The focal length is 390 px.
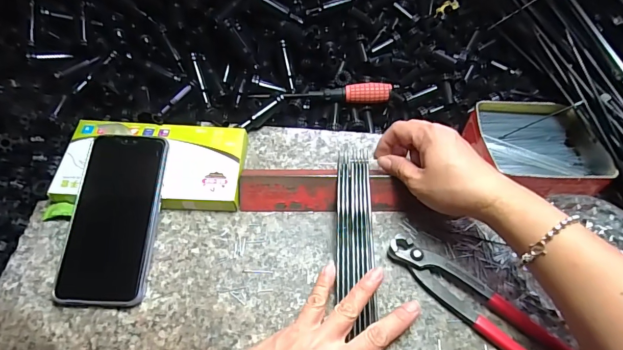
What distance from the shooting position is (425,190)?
0.337m

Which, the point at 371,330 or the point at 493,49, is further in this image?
the point at 493,49

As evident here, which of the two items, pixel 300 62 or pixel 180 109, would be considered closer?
pixel 180 109

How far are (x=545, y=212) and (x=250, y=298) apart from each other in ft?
0.799

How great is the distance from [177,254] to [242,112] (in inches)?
7.14

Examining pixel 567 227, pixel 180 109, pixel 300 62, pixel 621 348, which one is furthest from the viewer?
pixel 300 62

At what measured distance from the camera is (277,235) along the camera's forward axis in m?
0.377

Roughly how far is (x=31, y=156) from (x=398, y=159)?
1.183ft

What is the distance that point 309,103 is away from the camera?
0.480 meters

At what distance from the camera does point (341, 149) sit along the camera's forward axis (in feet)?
1.450

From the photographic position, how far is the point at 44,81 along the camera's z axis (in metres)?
0.421

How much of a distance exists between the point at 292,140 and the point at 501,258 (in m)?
0.244

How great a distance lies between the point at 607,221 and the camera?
0.384 m

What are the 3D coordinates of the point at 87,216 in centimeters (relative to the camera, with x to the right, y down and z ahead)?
(-20.1, 3.8, 35.2)

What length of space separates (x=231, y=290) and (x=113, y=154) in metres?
0.174

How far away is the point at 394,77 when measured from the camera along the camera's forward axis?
477mm

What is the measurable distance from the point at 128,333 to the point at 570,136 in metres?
0.488

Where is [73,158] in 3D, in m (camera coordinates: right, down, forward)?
(-0.239, -0.016, 0.394)

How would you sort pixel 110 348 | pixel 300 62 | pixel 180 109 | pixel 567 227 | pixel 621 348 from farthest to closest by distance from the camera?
pixel 300 62 > pixel 180 109 > pixel 110 348 > pixel 567 227 > pixel 621 348

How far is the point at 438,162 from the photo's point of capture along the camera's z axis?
328 mm

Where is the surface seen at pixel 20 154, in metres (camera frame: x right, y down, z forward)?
(-0.288, -0.021, 0.388)

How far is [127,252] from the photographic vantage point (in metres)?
0.336
